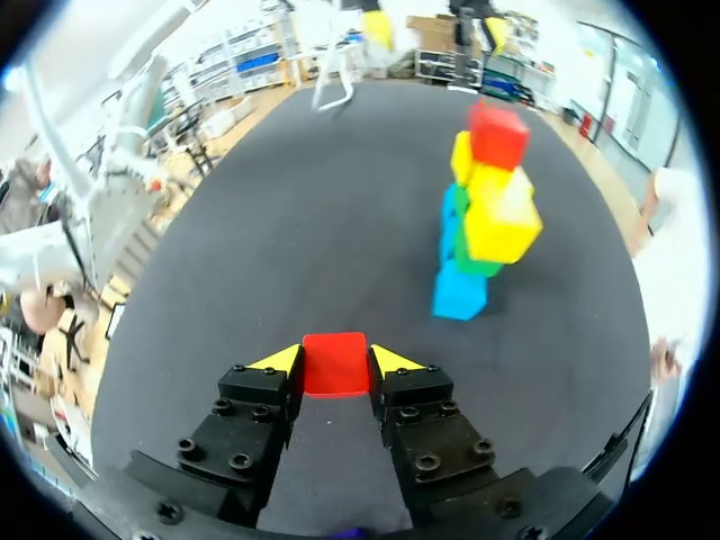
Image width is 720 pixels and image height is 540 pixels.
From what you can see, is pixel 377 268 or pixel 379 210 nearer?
pixel 377 268

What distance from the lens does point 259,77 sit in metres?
3.129

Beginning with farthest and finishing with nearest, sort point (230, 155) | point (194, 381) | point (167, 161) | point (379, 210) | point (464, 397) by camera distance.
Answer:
1. point (167, 161)
2. point (230, 155)
3. point (379, 210)
4. point (194, 381)
5. point (464, 397)

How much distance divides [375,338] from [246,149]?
1.160 ft

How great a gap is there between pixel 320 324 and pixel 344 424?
0.245 feet

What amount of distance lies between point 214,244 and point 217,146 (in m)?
2.585

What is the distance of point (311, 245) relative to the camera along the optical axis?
210 mm

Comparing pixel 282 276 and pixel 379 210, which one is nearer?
pixel 282 276

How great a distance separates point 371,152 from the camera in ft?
0.932

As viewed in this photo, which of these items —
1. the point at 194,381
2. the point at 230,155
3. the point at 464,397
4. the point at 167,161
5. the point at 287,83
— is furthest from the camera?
the point at 287,83

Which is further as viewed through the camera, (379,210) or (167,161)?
(167,161)

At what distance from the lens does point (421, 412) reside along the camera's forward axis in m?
0.061

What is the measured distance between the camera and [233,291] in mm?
192

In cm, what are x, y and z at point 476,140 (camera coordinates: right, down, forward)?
(7.4, -6.8, 10.5)

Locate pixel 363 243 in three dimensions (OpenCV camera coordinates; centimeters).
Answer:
(1.7, -1.6, 20.4)

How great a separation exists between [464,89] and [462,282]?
2577mm

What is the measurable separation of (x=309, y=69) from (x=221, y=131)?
6.005 feet

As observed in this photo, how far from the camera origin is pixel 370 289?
180 millimetres

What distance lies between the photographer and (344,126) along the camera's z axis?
1.109ft

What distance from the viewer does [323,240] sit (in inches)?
8.34

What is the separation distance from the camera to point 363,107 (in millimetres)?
382

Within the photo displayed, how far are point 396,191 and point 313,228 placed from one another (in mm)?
95

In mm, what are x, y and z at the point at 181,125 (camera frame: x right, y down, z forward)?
(-1026, -860, 1053)
